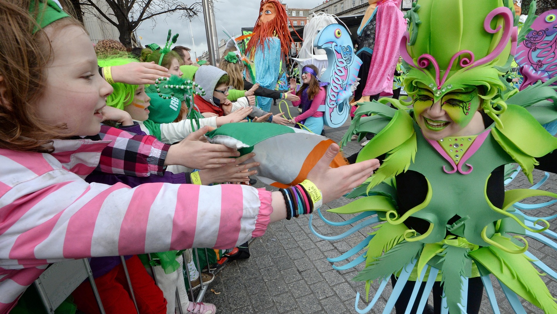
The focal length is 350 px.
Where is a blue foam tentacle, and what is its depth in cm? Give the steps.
Location: (346, 233)
Endpoints: (313, 233), (380, 221)
Size in the image = √((380 - 313)² + (233 - 221)²) = 68 px
Actual size ≈ 22.0 cm
Depth = focal length × actual size / size in the image = 350 × 22.0 / 68 = 113.2 cm
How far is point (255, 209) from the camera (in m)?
0.688
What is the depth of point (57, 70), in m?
0.651
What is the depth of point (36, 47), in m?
0.619
